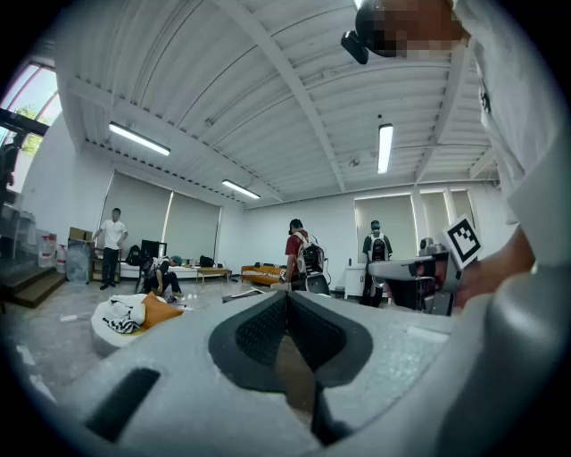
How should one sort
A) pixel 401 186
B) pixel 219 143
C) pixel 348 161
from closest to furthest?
pixel 219 143 < pixel 348 161 < pixel 401 186

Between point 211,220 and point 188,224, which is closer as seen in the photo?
point 188,224

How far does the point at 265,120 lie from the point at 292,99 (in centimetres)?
52.5

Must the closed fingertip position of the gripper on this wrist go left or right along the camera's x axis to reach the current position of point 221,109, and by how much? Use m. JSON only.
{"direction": "left", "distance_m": 0.912}

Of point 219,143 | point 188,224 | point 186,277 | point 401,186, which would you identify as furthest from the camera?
point 188,224

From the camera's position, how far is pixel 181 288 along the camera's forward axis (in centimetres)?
262.9

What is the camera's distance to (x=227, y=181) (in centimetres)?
285.7

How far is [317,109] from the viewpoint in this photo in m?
1.469

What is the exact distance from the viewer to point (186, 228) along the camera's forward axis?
373.0cm

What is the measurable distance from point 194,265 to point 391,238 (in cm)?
584.8

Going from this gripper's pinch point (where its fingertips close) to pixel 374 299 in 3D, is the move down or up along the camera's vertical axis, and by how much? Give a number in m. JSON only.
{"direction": "down", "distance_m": 1.461}

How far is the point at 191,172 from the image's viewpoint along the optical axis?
307.3cm

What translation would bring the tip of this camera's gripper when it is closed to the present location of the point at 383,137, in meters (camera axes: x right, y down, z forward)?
(1.334, -1.263, 1.305)

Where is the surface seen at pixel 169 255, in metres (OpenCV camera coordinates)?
(-3.483, 0.929, 3.234)

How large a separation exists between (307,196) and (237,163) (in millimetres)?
2217

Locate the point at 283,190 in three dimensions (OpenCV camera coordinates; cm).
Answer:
(-7.3, -106.9, 411.8)

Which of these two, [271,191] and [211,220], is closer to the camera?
[271,191]

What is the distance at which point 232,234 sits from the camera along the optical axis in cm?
508.6

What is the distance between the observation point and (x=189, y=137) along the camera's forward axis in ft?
6.075

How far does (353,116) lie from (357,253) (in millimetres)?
3006

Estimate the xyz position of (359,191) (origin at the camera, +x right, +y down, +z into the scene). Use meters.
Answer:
(2.111, -0.947, 3.483)

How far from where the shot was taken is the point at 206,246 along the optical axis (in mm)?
4314

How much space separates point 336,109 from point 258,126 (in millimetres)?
1180

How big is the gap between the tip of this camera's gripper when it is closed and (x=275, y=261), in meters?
4.478

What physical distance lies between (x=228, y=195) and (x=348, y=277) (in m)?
4.559

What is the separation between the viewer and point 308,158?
8.353ft

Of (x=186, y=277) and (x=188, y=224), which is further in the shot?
(x=188, y=224)
